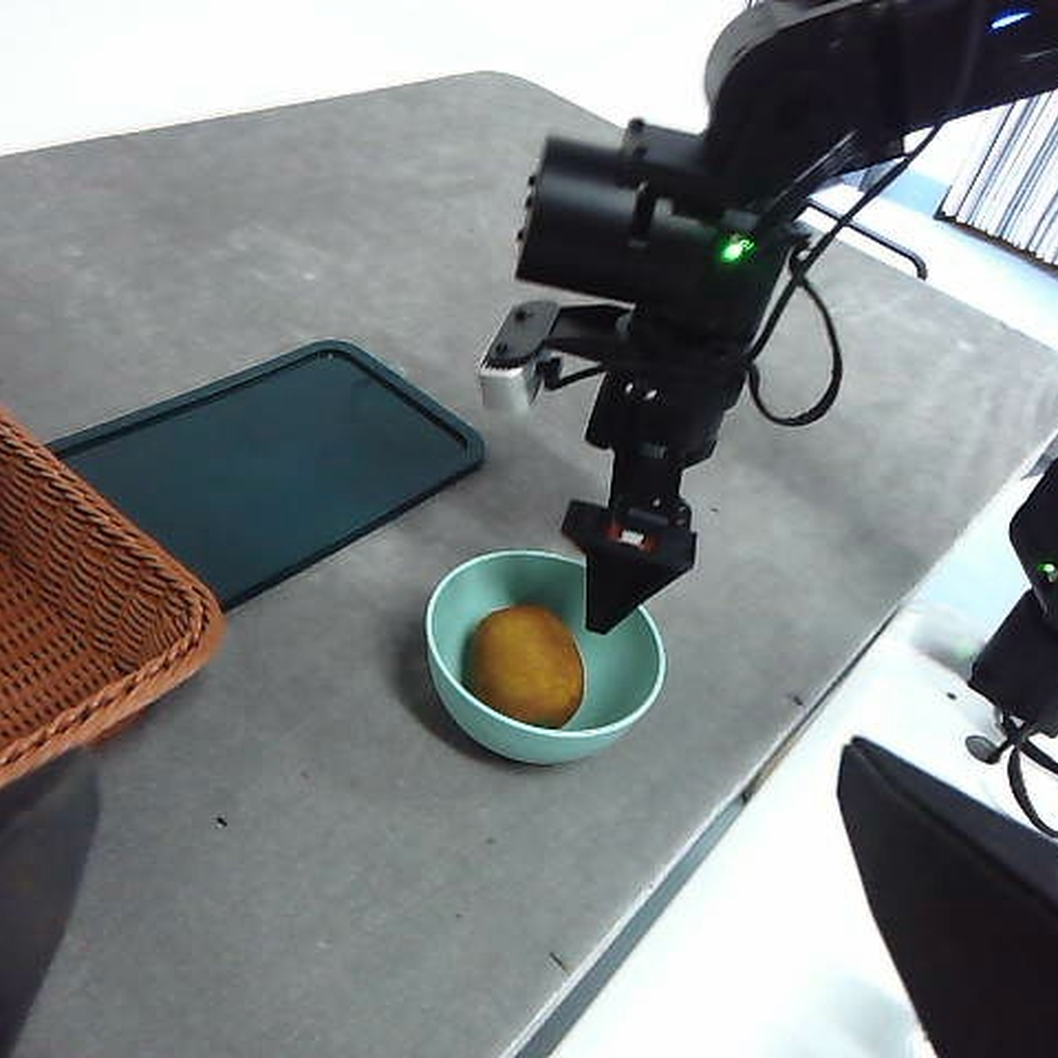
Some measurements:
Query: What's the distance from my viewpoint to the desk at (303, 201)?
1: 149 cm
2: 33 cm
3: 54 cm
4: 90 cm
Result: 4: 90 cm
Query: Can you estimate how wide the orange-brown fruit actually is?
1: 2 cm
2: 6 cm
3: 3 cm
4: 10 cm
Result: 2: 6 cm
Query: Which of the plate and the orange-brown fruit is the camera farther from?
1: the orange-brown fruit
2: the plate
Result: 2: the plate
